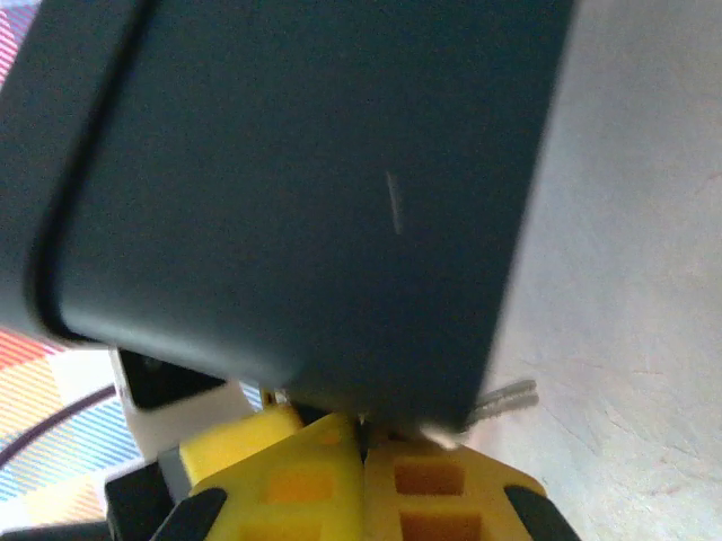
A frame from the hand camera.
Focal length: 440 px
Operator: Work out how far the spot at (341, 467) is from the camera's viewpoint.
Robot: Somewhere near 0.069 metres.
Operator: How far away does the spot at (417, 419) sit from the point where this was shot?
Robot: Its depth is about 0.062 metres.
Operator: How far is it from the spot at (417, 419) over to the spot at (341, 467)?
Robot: That's roughly 0.016 metres.
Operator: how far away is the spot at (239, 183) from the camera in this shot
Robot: It's about 0.065 metres away.
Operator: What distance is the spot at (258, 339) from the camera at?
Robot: I'd estimate 0.062 metres.
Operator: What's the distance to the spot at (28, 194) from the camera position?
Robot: Close to 0.068 metres.
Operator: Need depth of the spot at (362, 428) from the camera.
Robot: I'd estimate 0.080 metres.
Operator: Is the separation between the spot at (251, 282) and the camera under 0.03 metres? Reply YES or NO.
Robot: NO
